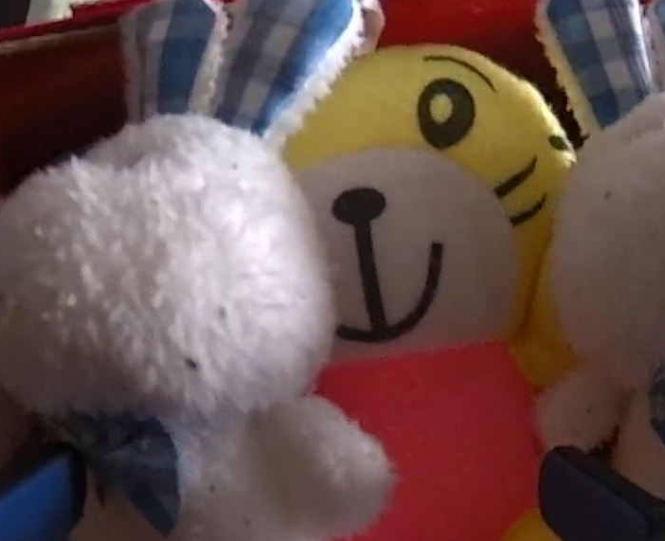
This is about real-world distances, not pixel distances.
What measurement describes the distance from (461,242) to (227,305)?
0.07 m

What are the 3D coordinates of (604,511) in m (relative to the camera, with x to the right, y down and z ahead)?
(0.044, 0.039, 0.103)

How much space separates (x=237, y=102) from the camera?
157mm

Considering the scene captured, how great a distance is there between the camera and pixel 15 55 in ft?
0.61

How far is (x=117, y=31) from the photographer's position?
189 mm

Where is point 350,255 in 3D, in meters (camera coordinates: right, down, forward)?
(0.005, -0.004, 0.174)

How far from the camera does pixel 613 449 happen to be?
0.537ft

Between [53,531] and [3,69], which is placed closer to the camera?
[53,531]

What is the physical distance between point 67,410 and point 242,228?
0.05 meters

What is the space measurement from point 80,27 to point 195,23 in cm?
4.2

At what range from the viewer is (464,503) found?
0.557ft

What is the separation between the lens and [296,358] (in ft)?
0.43

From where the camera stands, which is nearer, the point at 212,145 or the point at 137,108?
the point at 212,145

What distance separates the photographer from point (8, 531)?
0.10m

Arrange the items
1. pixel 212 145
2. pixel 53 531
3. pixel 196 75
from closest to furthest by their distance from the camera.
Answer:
pixel 53 531 < pixel 212 145 < pixel 196 75

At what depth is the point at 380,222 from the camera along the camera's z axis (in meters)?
0.17

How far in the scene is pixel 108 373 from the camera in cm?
11.7

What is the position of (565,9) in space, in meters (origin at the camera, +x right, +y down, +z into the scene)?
(0.062, -0.070, 0.173)

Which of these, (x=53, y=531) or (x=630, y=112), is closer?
(x=53, y=531)

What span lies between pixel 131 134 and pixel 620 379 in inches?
4.60

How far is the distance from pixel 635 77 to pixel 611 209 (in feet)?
0.16

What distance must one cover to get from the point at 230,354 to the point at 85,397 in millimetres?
28

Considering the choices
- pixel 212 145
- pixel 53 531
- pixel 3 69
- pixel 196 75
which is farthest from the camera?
pixel 3 69
